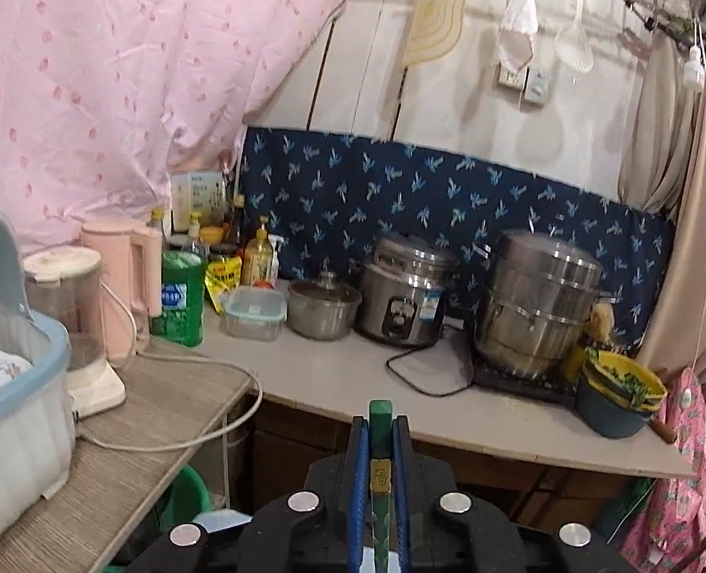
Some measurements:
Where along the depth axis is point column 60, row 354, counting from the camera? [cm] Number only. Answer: 30.3
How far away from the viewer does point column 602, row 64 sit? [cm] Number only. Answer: 98.4
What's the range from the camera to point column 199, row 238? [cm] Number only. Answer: 95.4
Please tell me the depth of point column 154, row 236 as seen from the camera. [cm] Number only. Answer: 58.7
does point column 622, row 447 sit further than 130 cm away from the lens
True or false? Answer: False.
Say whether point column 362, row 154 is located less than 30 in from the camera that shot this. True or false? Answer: False.
